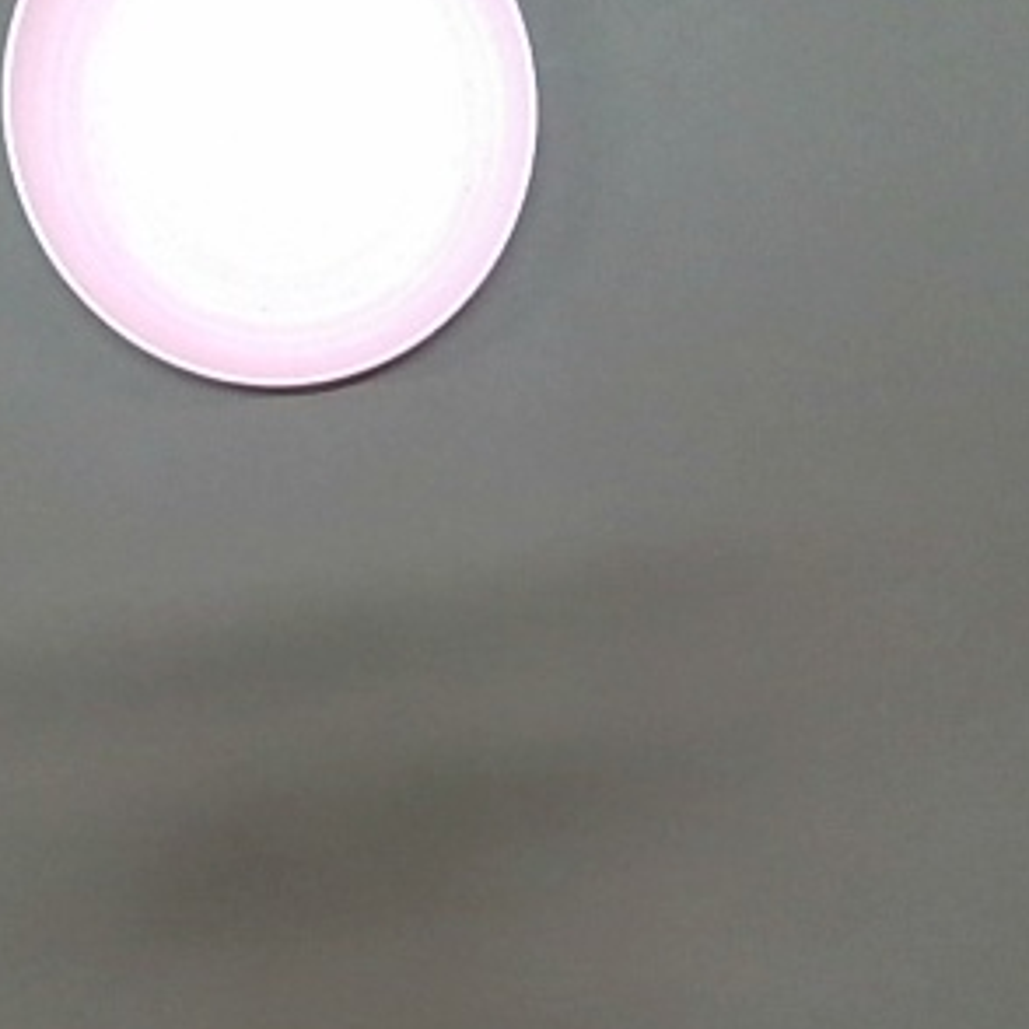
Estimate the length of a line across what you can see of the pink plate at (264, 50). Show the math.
Physical size ~ 19.7 cm
Opposite edges: (5, 105), (533, 105)
Size in the image = 533 - 5 = 528 px
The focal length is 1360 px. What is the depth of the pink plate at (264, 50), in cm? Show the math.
Depth = focal length * physical size / size in the image = 1360 * 19.7 / 528 = 50.7 cm
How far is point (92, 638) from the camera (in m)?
0.564
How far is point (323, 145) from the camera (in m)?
0.517
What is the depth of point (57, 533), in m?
0.553
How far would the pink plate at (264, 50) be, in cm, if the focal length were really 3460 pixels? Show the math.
Depth = focal length * physical size / size in the image = 3460 * 19.7 / 528 = 129.1 cm
